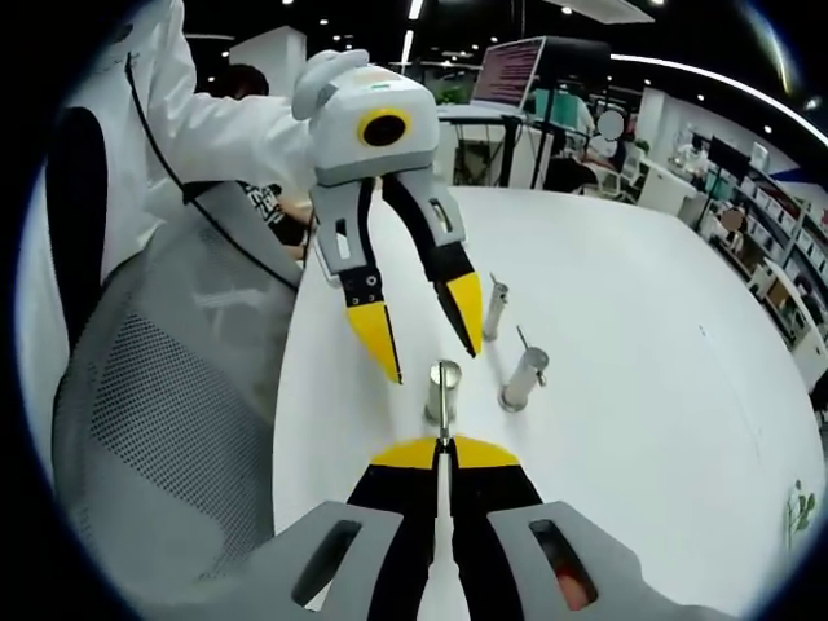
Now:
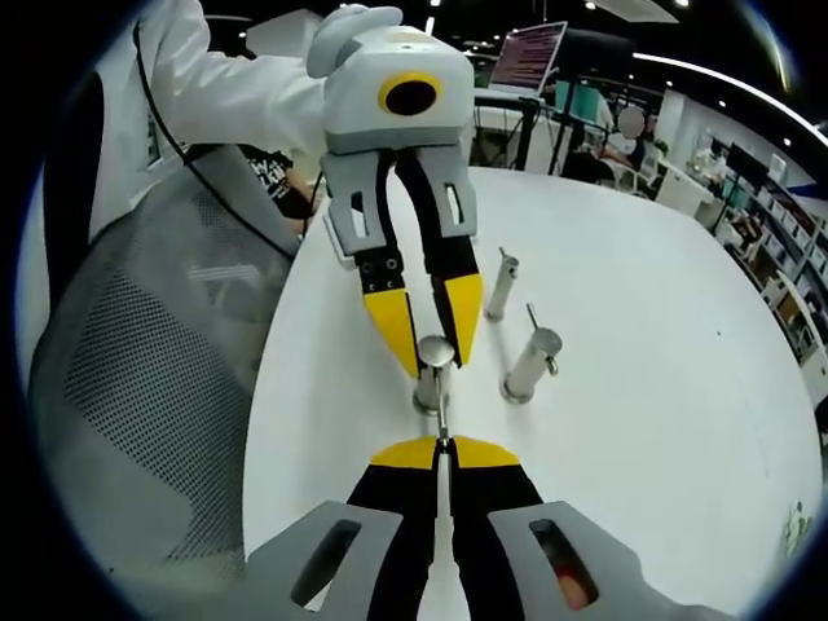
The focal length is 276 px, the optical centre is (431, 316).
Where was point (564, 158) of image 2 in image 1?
[547, 165]
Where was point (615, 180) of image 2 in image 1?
[598, 183]
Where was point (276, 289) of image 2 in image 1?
[283, 316]
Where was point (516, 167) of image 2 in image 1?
[500, 183]
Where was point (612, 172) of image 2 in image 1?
[595, 176]
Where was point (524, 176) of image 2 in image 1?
[508, 192]
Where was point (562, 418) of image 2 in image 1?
[554, 422]
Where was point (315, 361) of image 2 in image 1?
[328, 385]
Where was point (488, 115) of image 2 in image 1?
[470, 130]
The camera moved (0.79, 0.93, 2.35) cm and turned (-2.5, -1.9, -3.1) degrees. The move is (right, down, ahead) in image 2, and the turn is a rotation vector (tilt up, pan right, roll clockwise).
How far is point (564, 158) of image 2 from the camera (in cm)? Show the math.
Same point in image 1: (547, 165)
Lens distortion: too large to triangulate
Depth by eye ≈ 171.6 cm
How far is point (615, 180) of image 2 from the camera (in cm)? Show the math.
Same point in image 1: (598, 183)
Lens distortion: too large to triangulate
Depth by eye ≈ 173.8 cm
